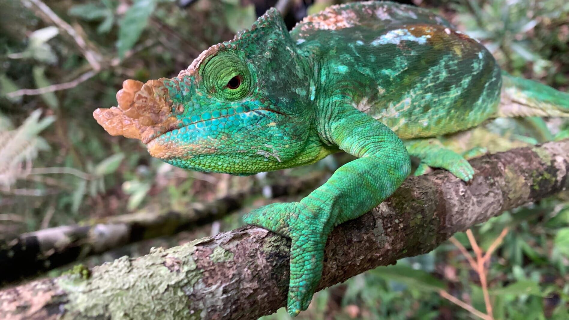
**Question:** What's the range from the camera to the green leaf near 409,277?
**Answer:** 32.7 cm.

